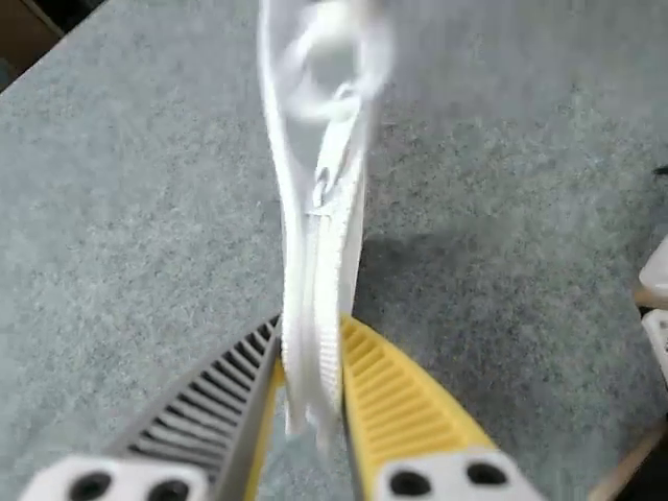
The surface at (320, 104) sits 0.12 m from the camera.
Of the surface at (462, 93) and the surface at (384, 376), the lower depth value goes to the surface at (384, 376).
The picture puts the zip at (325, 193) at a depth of 0.12 m.
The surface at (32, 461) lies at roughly 0.32 m from the camera.
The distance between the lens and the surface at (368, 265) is 0.32 m.
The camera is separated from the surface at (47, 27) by 1.12 m.
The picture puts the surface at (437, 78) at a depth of 0.36 m.
